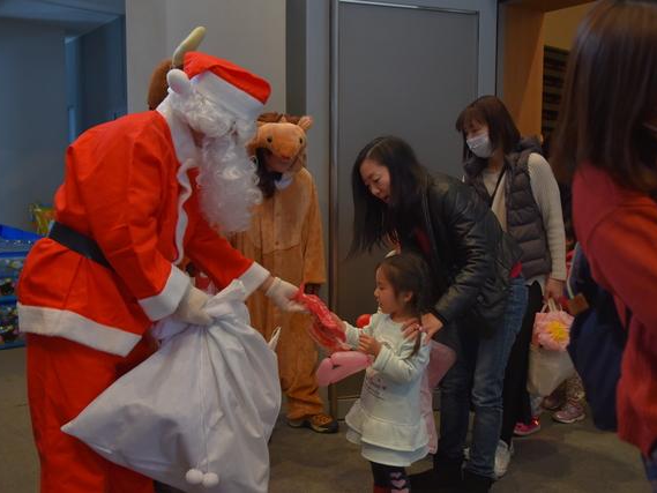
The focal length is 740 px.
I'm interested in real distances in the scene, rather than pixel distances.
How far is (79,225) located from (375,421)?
107cm

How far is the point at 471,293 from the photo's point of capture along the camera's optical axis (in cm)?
231

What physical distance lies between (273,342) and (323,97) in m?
1.58

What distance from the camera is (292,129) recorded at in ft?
9.77

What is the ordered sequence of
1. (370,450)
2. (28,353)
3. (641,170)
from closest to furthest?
(641,170)
(28,353)
(370,450)

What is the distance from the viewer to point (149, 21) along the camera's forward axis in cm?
344

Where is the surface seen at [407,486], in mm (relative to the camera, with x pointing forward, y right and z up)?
(2366, 252, -771)

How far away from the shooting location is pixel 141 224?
1.71m

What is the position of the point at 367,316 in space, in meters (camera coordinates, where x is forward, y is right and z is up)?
(2.53, 0.13, -0.24)

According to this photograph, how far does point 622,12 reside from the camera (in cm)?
102

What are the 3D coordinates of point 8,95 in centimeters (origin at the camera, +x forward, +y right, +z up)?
(717, -309, 146)

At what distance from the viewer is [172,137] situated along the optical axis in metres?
1.90

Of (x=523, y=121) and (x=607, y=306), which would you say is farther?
(x=523, y=121)

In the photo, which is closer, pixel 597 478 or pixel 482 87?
pixel 597 478

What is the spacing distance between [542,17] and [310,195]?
5.53ft

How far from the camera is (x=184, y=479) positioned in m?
1.85

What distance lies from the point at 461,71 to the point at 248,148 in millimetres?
1226

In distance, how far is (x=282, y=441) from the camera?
3.25 m

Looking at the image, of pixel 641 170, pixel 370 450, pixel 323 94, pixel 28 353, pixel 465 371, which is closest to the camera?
pixel 641 170

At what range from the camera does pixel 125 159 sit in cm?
173

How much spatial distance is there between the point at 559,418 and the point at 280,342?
1.42 meters

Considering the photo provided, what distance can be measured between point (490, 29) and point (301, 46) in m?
0.98

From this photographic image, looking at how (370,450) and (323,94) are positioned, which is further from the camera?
(323,94)
